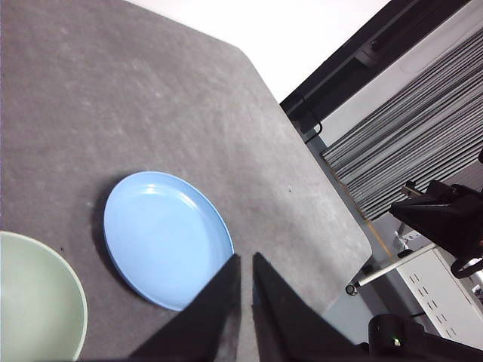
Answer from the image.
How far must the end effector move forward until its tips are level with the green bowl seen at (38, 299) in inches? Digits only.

5.9

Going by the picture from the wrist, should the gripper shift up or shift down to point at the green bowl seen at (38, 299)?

down

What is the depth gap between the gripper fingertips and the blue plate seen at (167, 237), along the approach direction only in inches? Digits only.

11.8

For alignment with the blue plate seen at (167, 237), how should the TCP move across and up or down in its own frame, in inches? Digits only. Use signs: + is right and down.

[-4.3, 6.3]

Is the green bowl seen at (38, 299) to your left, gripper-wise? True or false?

true

